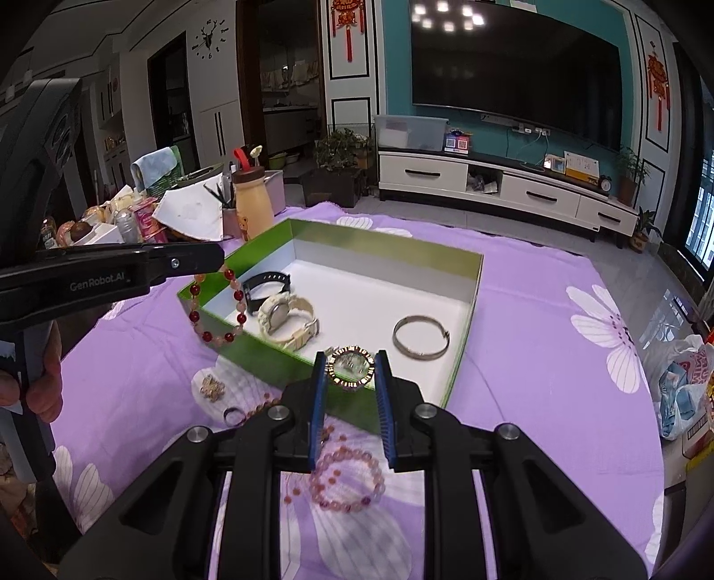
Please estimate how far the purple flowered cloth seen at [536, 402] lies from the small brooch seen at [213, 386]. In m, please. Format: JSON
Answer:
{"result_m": 0.312}
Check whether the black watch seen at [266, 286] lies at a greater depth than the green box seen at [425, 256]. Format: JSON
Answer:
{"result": true}
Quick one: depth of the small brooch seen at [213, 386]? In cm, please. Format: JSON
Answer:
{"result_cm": 22.9}
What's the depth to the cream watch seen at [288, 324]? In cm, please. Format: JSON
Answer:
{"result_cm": 30.7}
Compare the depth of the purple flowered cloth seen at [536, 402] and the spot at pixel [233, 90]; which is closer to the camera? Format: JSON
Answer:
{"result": "purple flowered cloth seen at [536, 402]"}
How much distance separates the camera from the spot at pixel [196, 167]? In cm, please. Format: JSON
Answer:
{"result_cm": 274.7}
